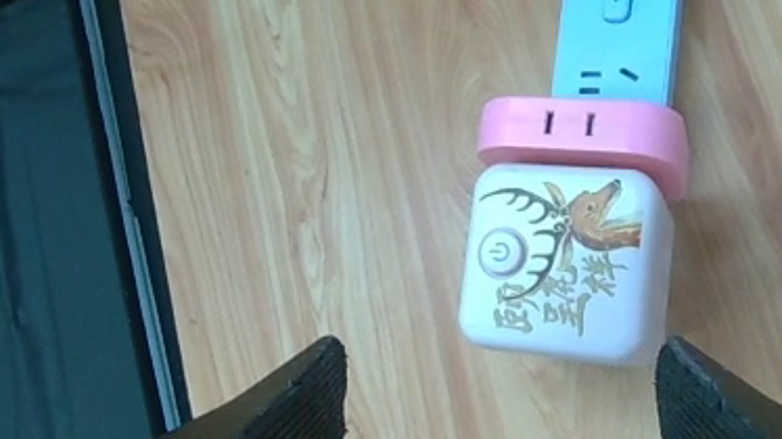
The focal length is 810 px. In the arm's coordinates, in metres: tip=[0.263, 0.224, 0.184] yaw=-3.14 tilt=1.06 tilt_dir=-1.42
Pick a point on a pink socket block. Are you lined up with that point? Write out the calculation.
Pink socket block: at (523, 130)
Going straight down, the gripper lands at: (616, 386)
Offset right in the image ≈ -0.016 m
Offset up in the image ≈ 0.074 m
Image right, in the arm's axes = (cos(yaw), sin(yaw)) = (cos(-3.14), sin(-3.14)) = (-1.000, -0.002)
Image up, in the arm's axes = (-sin(yaw), cos(yaw)) = (0.002, -1.000)
Move = offset right * image right + offset up * image up = -0.016 * (-1.000, -0.002) + 0.074 * (0.002, -1.000) = (0.016, -0.074) m
Goal = tip + move = (0.263, 0.224) + (0.016, -0.074) = (0.279, 0.150) m
Length of the move = sqrt(0.016^2 + (-0.074)^2) = 0.076 m
Lined up (within 0.02 m)? 0.076 >= 0.02, so no
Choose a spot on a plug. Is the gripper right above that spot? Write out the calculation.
Plug: at (622, 15)
Going straight down, the gripper lands at: (616, 386)
Offset right in the image ≈ 0.009 m
Offset up in the image ≈ 0.135 m
Image right, in the arm's axes = (cos(yaw), sin(yaw)) = (cos(-3.14), sin(-3.14)) = (-1.000, -0.002)
Image up, in the arm's axes = (-sin(yaw), cos(yaw)) = (0.002, -1.000)
Move = offset right * image right + offset up * image up = 0.009 * (-1.000, -0.002) + 0.135 * (0.002, -1.000) = (-0.009, -0.135) m
Goal = tip + move = (0.263, 0.224) + (-0.009, -0.135) = (0.254, 0.089) m
Length of the move = sqrt((-0.009)^2 + (-0.135)^2) = 0.135 m
Lined up (within 0.02 m)? 0.135 >= 0.02, so no
